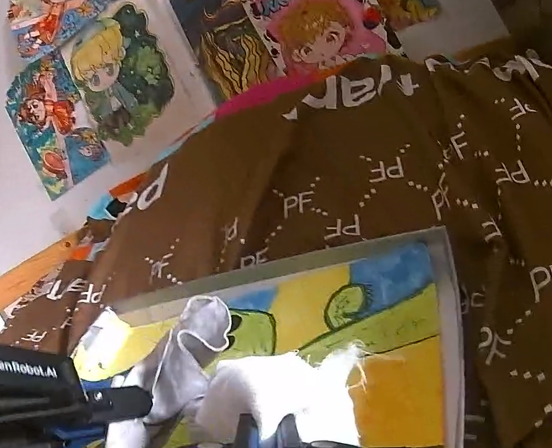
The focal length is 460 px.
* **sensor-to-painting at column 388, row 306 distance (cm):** 31.9
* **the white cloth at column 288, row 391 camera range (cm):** 13.6
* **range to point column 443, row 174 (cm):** 36.3
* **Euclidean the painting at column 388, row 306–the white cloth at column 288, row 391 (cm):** 19.9
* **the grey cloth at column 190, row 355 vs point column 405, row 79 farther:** point column 405, row 79
